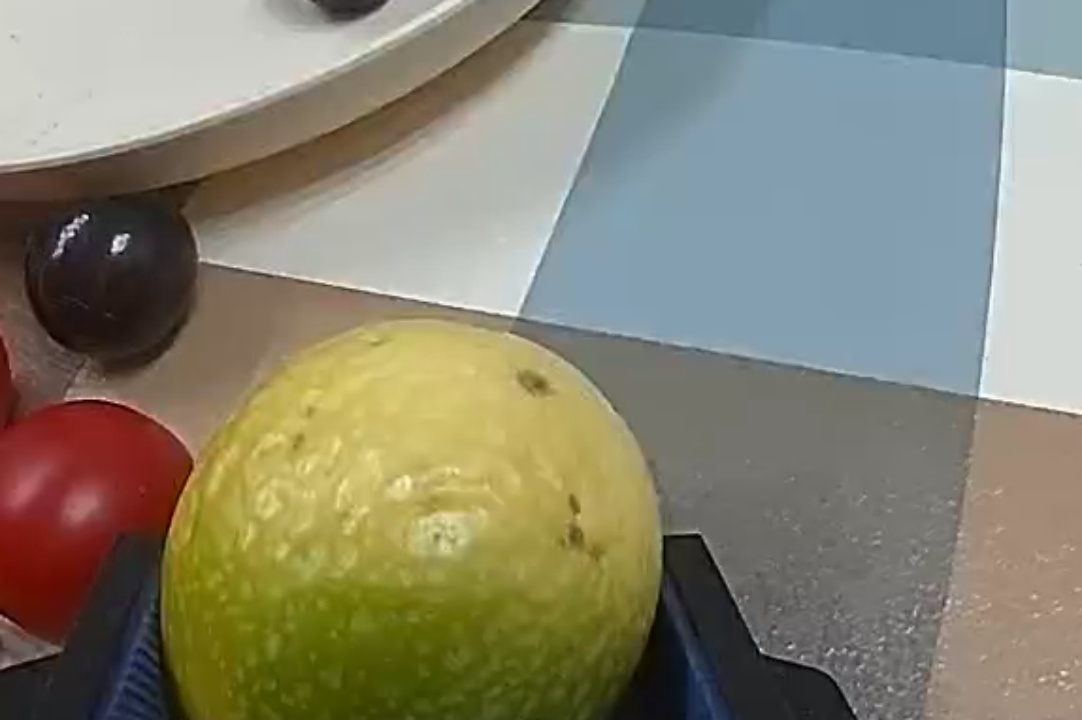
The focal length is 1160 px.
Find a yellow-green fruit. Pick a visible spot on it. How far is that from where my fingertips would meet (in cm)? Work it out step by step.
Where the fingertips would meet: at (418, 607), depth ~ 12.9 cm
Yellow-green fruit: at (411, 551), depth ~ 9.3 cm
Ahead = object depth - fingertip depth = 9.3 - 12.9 = -3.6 cm
Right of the fingertips ~ -0.1 cm
Down from the fingertips ~ -1.5 cm
Straight-line distance = sqrt(ahead**2 + right**2 + down**2) = sqrt((-3.6)**2 + (-0.1)**2 + (-1.5)**2) = 3.9 cm
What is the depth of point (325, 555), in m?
0.094
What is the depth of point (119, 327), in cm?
16.7
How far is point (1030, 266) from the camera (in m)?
0.147
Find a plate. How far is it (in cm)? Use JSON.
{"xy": [66, 6], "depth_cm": 25.0}
